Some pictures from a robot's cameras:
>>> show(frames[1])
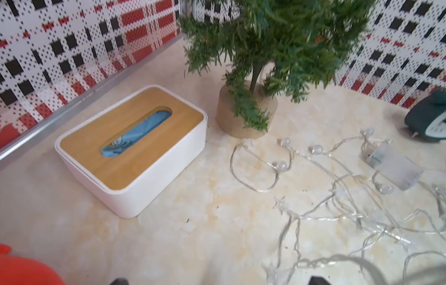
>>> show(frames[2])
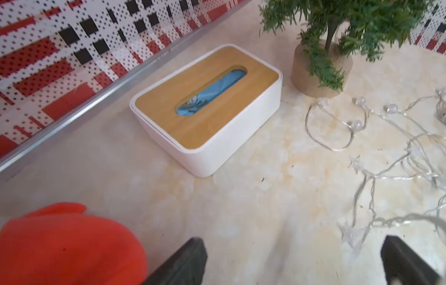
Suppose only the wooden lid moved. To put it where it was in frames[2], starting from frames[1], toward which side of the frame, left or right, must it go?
right
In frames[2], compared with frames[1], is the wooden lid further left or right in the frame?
right
